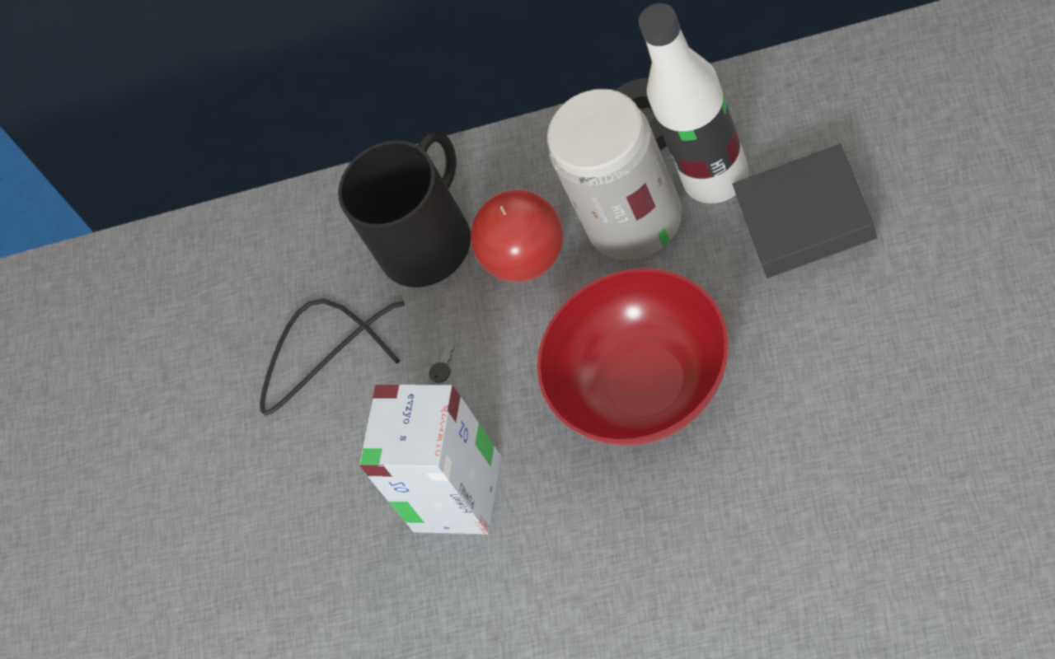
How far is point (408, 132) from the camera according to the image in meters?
2.408

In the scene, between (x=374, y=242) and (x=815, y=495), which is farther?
(x=374, y=242)

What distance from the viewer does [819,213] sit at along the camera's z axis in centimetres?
176.9

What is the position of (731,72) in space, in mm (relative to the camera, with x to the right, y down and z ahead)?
(186, -235, 1897)

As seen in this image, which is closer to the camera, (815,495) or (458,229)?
(815,495)

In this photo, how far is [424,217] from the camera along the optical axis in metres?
1.801

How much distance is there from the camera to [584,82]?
7.770 ft

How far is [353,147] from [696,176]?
716mm

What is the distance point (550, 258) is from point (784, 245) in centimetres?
20.3

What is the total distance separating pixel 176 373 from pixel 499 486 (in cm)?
34.6

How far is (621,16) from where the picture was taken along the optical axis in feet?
7.471

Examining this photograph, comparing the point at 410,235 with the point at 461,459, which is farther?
the point at 410,235

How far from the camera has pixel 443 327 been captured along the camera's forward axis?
6.071ft

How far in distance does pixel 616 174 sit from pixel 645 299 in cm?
12.1

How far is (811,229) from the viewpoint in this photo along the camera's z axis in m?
1.764

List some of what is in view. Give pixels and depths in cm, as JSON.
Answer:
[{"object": "jar", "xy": [614, 174], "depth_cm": 171.5}, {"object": "mug", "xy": [395, 194], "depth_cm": 189.5}]

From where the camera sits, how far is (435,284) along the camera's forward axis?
6.152 feet

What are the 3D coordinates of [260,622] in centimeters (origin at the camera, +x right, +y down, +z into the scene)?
(-22.5, 24.8, 175.9)
